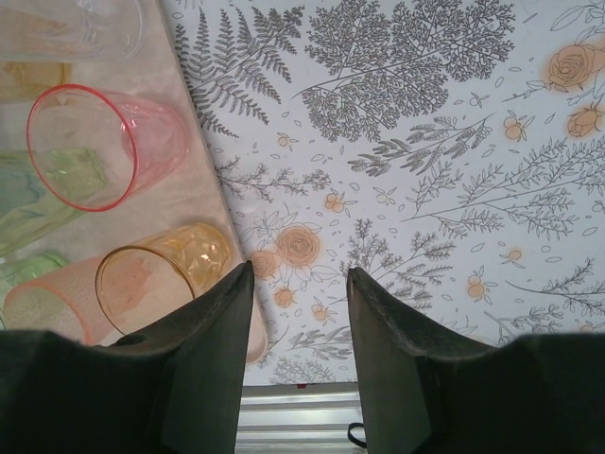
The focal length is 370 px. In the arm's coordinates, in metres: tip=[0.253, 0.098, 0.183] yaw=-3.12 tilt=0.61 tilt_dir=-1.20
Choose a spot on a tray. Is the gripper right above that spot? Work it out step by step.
Tray: pixel (198, 203)
Where the gripper would land: (351, 188)
Gap right in the picture ≈ -0.136 m
Gap up in the picture ≈ -0.019 m
Picture right, in the arm's axes = (cos(yaw), sin(yaw)) = (cos(-3.12), sin(-3.12)) = (-1.000, -0.022)
Picture up, in the arm's axes = (-sin(yaw), cos(yaw)) = (0.022, -1.000)
Move = gap right * picture right + gap up * picture up = -0.136 * (-1.000, -0.022) + (-0.019) * (0.022, -1.000) = (0.136, 0.022) m
Target = tip + move = (0.253, 0.098) + (0.136, 0.022) = (0.389, 0.120) m
Distance to move = sqrt(0.136^2 + 0.022^2) = 0.138 m
Lined up (within 0.02 m)? 0.138 >= 0.02, so no
